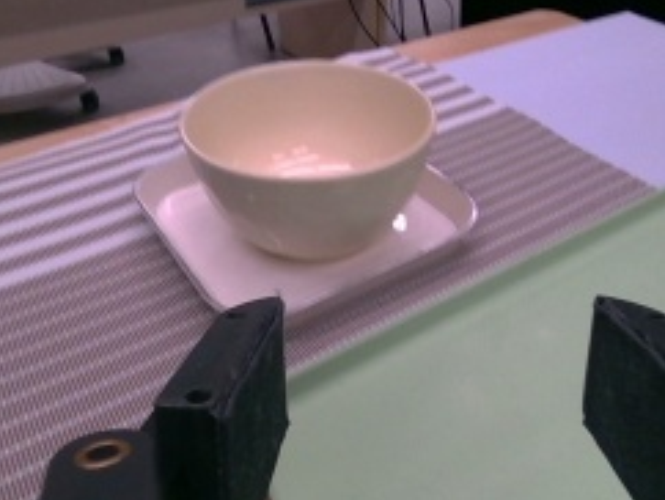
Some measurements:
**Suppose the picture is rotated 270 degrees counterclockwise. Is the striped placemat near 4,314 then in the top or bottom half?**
top

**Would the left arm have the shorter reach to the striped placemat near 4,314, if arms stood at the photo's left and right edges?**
yes

